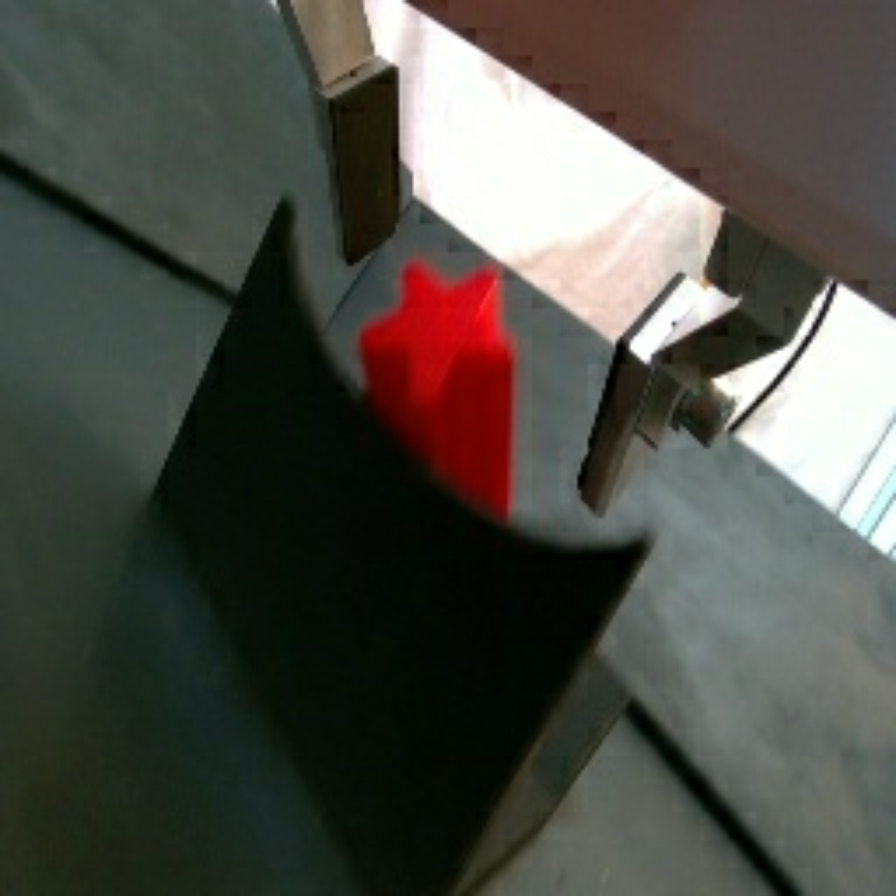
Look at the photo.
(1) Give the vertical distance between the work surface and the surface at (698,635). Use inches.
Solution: 1.8 in
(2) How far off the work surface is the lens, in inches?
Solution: 3.1 in
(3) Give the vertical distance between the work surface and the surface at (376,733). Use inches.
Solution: 0.7 in
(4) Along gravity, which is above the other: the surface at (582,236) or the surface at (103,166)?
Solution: the surface at (582,236)
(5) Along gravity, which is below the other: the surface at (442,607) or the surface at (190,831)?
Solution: the surface at (190,831)
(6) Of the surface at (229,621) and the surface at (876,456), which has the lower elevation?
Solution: the surface at (229,621)
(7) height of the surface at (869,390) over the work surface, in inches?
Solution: 9.4 in
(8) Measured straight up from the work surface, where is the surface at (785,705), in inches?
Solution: 2.0 in
